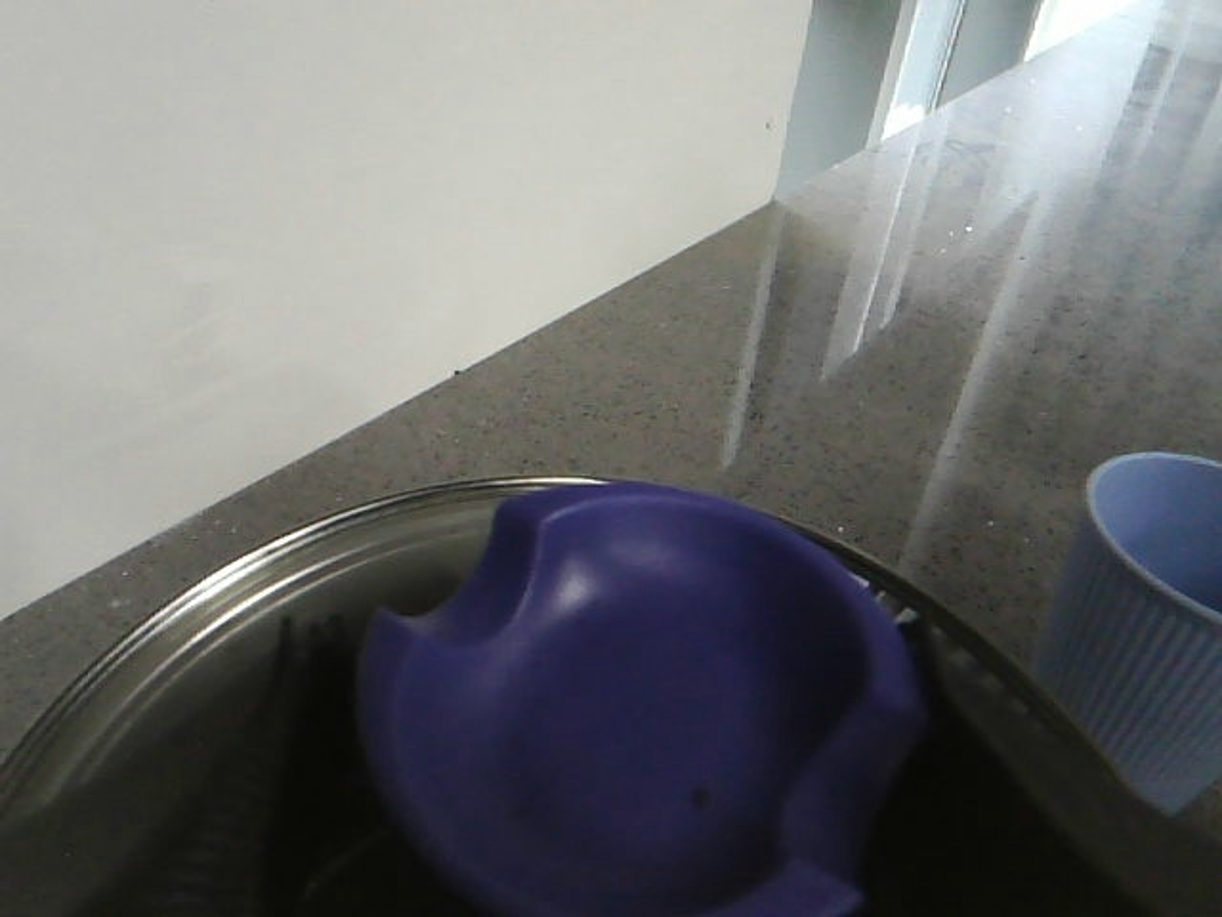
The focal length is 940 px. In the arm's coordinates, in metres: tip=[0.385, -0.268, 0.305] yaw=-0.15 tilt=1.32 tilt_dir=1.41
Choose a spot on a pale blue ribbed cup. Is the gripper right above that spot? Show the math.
Pale blue ribbed cup: pixel (1131, 640)
Where the gripper would land: (609, 687)
Error right in the picture ≈ 0.160 m
Error up in the picture ≈ 0.113 m
Picture right, in the arm's axes = (cos(yaw), sin(yaw)) = (cos(-0.15), sin(-0.15)) = (0.989, -0.149)
Picture up, in the arm's axes = (-sin(yaw), cos(yaw)) = (0.149, 0.989)
Move = error right × picture right + error up × picture up = 0.160 × (0.989, -0.149) + 0.113 × (0.149, 0.989) = (0.175, 0.088) m
New position = tip + move = (0.385, -0.268) + (0.175, 0.088) = (0.560, -0.180) m
Distance to move = √(0.175² + 0.088²) = 0.196 m
Lined up (within 0.02 m)? 0.196 ≥ 0.02, so no
